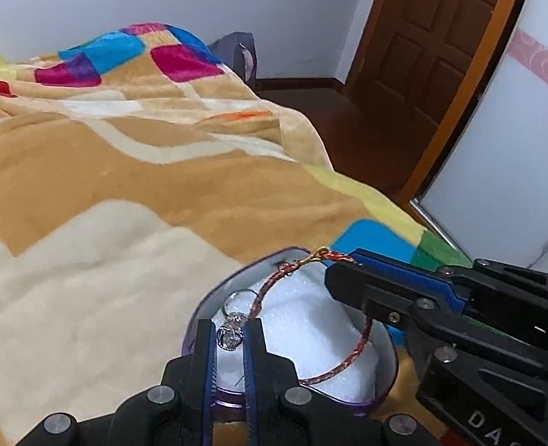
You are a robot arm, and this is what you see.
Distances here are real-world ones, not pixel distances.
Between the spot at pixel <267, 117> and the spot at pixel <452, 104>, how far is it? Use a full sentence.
Measured in 3D, the distance from the spot at pixel <452, 104> to the spot at pixel <267, 117> is 825 mm.
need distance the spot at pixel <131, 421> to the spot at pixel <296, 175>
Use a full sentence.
Between the spot at pixel <131, 421> and the spot at pixel <296, 175>, the distance is 256 mm.
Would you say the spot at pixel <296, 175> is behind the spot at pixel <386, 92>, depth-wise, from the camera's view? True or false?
false
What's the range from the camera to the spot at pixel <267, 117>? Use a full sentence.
The z-distance from the camera to the spot at pixel <267, 117> is 445 mm.
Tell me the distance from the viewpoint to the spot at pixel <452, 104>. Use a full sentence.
The spot at pixel <452, 104> has a depth from the camera of 956 mm.
